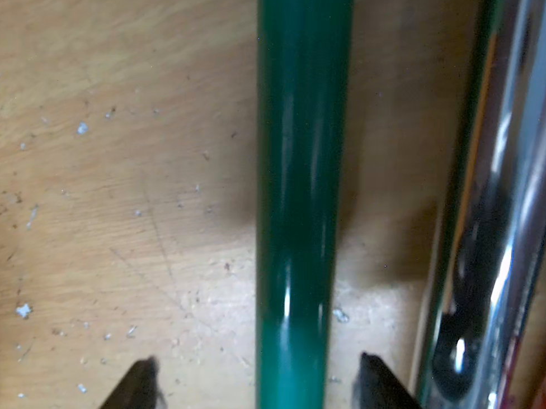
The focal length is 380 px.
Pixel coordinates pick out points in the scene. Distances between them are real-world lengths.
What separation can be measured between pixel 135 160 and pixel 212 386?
8.3cm

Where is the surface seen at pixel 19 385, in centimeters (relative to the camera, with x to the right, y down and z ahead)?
(-11.2, 7.4, 16.6)

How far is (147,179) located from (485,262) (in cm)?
9.4

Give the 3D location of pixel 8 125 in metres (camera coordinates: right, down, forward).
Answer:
(-0.091, -0.025, 0.121)

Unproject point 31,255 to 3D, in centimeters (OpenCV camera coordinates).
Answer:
(-9.2, 1.8, 13.9)

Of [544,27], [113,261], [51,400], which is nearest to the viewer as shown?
[544,27]

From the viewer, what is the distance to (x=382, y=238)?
0.112 m

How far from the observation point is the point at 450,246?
0.093 meters

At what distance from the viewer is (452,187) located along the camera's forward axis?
0.296 feet

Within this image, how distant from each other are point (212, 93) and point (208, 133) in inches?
0.44

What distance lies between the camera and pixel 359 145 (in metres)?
0.103

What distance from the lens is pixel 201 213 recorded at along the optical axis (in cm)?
11.9

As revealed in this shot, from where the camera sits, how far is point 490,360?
0.317 ft

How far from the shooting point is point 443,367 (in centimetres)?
10.1

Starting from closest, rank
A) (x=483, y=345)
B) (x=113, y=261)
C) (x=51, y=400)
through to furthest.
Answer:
(x=483, y=345) → (x=113, y=261) → (x=51, y=400)

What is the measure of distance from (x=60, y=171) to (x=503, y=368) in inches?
5.45

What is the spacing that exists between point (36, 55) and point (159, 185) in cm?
5.5

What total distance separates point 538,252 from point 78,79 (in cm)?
12.9

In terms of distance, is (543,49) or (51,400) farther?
(51,400)

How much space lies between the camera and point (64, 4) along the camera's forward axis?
10.3cm

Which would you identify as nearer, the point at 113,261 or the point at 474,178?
the point at 474,178

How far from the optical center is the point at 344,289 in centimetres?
12.0

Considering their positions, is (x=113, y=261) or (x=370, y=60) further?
(x=113, y=261)
